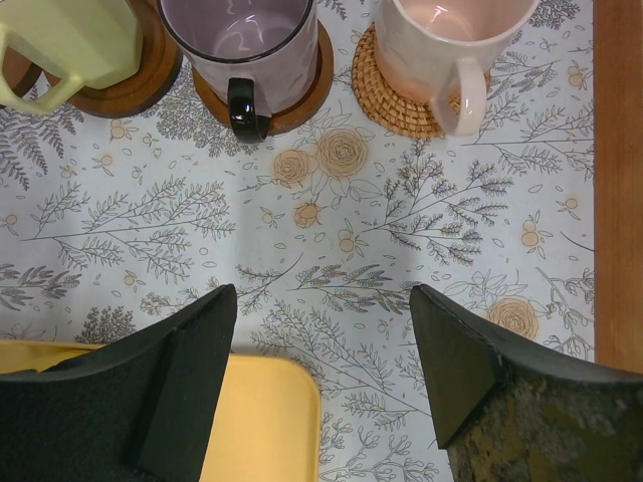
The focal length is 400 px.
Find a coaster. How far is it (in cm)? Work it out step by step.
Pixel: (407, 117)
Endpoints: (356, 49), (415, 137)
Size in the image = sqrt((415 - 356)^2 + (137 - 49)^2) = 106 px
Physical size: about 8.4 cm
Depth = focal length * physical size / size in the image = 400 * 8.4 / 106 = 31.7 cm
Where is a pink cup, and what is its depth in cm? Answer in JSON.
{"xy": [253, 65], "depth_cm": 21.4}
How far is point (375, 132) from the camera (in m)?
0.304
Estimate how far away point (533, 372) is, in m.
0.066
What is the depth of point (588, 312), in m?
0.292
